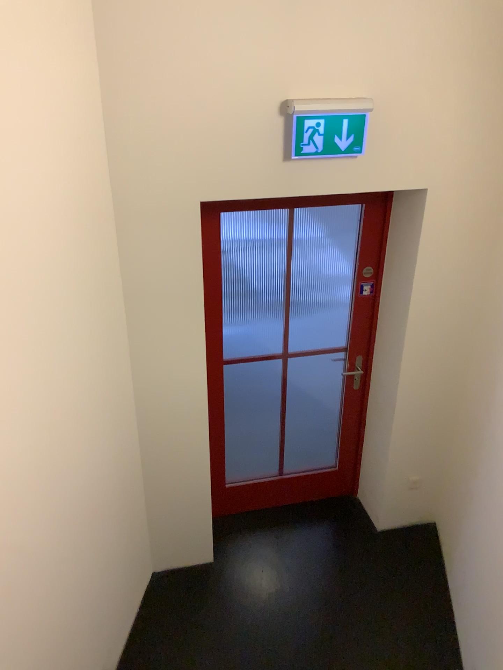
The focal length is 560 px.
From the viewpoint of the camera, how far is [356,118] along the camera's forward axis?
2.27m

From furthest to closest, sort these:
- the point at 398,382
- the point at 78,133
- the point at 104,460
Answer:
the point at 398,382
the point at 104,460
the point at 78,133

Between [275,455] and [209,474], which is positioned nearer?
[209,474]

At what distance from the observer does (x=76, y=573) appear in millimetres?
2117

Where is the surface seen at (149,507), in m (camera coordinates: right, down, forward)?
(-0.53, 0.95, 2.94)

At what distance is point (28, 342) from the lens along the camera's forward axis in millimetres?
1657

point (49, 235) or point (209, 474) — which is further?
point (209, 474)

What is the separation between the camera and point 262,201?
244 cm

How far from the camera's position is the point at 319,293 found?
4.22 meters

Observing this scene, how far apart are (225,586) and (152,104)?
8.17 ft

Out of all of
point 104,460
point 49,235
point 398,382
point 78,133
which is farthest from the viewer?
point 398,382

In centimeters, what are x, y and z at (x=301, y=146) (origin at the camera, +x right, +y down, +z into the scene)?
(21, -74, 227)

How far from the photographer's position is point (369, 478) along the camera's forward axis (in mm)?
3395

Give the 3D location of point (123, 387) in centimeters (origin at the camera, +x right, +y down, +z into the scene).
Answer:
(-57, 27, 250)

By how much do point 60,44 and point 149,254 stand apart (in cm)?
87

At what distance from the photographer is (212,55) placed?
2082 mm

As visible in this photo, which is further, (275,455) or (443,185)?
(275,455)

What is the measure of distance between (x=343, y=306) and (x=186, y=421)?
1.74 metres

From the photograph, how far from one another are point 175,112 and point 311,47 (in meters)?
0.58

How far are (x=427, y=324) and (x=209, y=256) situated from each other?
119cm

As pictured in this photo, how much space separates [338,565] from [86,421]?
1888mm

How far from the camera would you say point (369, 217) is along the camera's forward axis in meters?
2.91

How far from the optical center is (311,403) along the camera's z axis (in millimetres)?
4352
